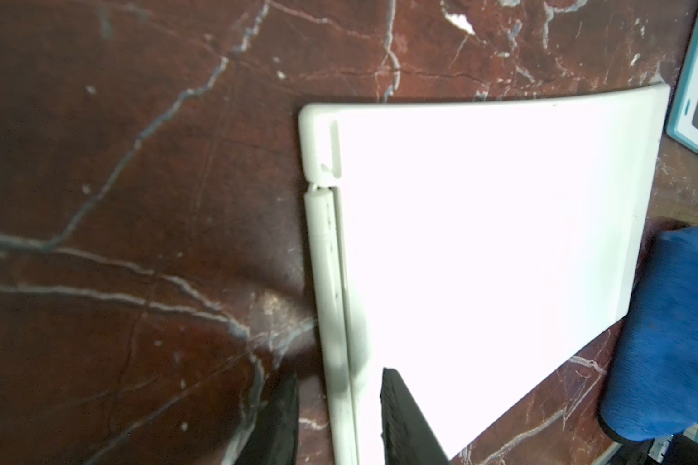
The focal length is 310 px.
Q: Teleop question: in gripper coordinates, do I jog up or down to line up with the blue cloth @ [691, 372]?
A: Down.
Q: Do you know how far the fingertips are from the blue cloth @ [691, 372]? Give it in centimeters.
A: Around 29.5 cm.
